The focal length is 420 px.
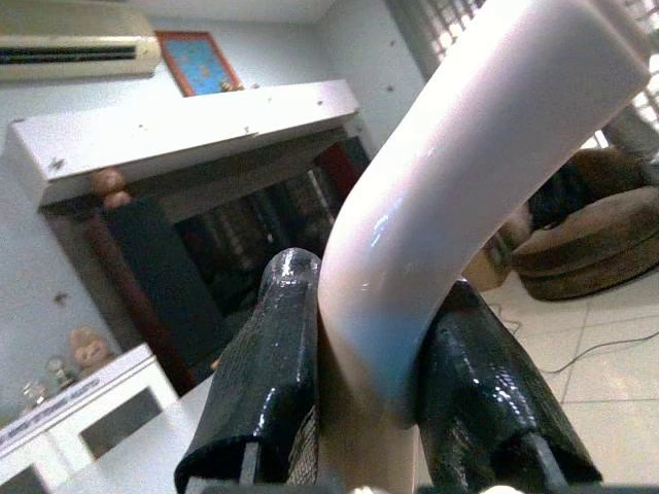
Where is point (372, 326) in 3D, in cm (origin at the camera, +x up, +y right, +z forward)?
(-1.3, 0.7, 6.7)

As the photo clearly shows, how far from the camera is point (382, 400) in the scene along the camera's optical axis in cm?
7.1

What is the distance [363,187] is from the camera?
0.070m

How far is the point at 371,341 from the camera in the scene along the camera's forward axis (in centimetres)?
6.7

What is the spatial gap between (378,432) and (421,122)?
0.173 ft

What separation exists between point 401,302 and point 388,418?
2.2 cm

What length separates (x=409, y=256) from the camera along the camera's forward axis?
6.3cm

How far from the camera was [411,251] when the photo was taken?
0.207ft

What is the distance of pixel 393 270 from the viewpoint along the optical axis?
6.4 cm

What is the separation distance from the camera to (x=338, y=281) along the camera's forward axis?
0.069 metres

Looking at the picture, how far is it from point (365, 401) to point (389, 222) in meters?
0.031

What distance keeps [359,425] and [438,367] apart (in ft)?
0.062

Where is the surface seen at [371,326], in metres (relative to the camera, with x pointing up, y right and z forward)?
(-0.013, 0.006, 0.067)

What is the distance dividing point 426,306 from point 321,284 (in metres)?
0.019

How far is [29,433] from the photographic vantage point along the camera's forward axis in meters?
1.055

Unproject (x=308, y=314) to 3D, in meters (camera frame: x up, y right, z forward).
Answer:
(-0.012, -0.004, 0.071)

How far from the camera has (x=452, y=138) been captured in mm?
61
